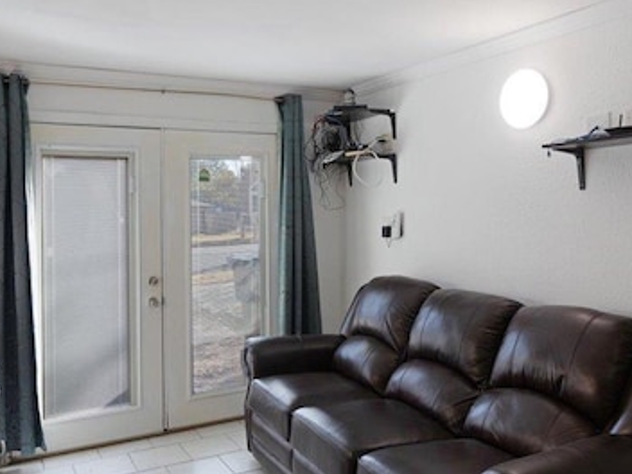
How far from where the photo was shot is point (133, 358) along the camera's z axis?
4026 mm

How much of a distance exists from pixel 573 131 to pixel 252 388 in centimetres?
221

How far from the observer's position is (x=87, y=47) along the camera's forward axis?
3292mm

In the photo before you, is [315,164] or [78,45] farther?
[315,164]

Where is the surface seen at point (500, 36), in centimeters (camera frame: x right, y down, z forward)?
(98, -106, 310)

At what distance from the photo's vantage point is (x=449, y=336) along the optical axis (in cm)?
301

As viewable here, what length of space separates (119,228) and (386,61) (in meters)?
2.03

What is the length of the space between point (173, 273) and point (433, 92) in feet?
6.84

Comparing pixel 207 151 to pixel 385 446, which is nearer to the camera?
pixel 385 446

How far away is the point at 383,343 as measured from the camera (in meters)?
3.45

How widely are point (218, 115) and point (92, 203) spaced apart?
1024 millimetres

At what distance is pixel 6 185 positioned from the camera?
3474 millimetres

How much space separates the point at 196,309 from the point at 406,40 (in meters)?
2.29

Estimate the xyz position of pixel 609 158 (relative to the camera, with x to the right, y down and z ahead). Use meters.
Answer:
(1.31, -0.35, 2.62)

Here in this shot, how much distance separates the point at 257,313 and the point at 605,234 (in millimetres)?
2547

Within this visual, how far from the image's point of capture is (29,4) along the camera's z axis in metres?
2.58

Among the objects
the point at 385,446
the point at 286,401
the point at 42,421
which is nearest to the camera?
the point at 385,446

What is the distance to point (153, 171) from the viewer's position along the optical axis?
13.1 feet

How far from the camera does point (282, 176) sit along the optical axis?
431cm

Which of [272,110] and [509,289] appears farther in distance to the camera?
[272,110]

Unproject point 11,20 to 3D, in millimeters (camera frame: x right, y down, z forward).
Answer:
(-1424, -1017, 2795)

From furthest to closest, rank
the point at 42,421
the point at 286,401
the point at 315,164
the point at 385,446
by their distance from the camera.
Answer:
1. the point at 315,164
2. the point at 42,421
3. the point at 286,401
4. the point at 385,446

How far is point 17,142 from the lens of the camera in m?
3.50
